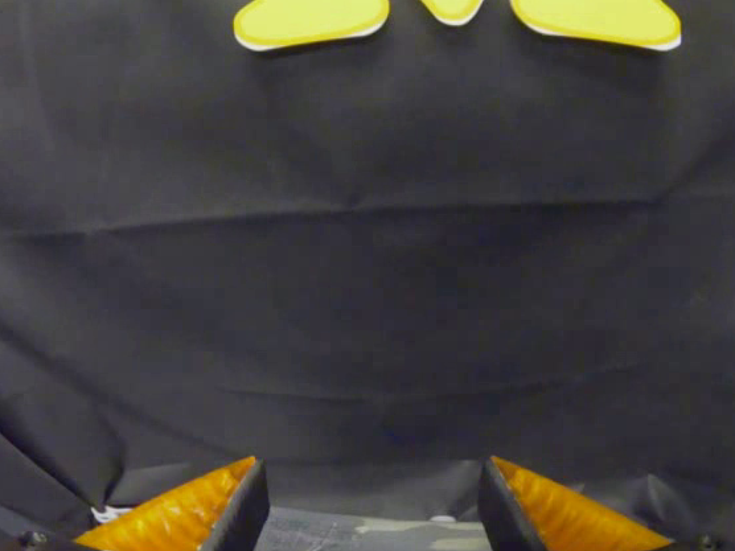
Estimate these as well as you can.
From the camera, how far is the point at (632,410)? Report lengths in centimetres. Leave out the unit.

65.2

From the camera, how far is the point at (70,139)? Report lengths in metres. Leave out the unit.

0.338

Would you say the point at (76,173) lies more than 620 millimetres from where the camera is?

No.

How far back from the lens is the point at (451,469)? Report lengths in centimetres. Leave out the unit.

83.8

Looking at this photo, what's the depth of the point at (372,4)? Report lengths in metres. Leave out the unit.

0.251

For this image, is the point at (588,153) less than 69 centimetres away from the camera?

Yes.

